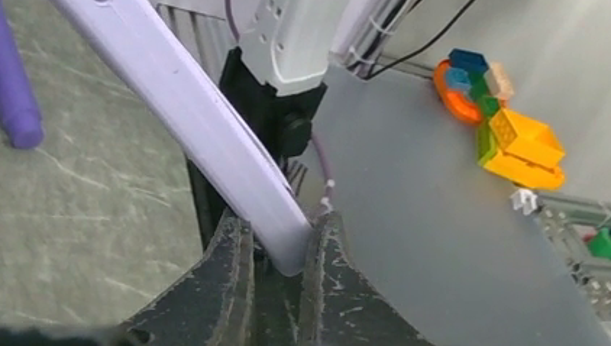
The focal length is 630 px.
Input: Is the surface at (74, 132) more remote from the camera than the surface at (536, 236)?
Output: No
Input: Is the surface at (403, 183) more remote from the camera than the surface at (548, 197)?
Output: No
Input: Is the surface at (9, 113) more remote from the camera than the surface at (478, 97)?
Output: No
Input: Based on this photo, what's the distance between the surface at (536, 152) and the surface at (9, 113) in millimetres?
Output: 687mm
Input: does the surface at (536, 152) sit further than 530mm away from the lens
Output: Yes
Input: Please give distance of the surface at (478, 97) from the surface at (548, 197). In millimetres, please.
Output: 191mm
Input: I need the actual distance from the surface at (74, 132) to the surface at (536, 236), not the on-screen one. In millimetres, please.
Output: 591mm
